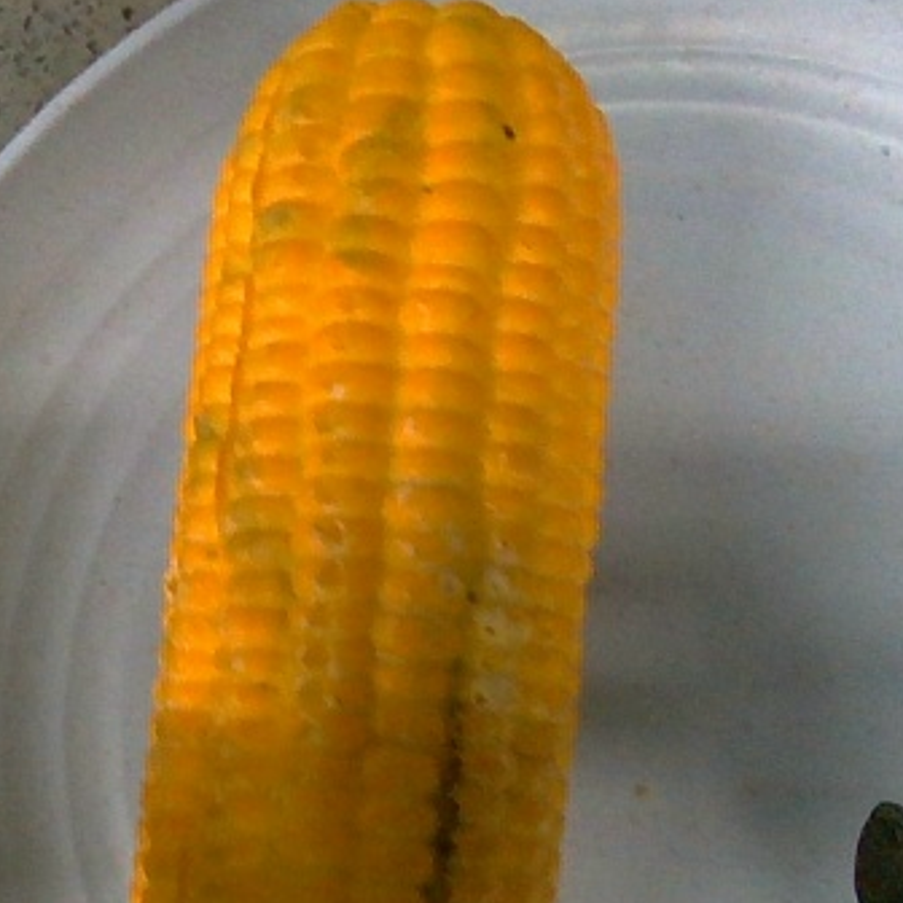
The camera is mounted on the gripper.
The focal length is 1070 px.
tool tip to the pale plate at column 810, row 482 along axis ... 0.06 m.
the pale plate sideways correction ... Right: 0.06 m.
the pale plate above/below tool axis (wrist cam) ... Up: 0.01 m.
Euclidean distance to the corn from fingertips ... 0.02 m.
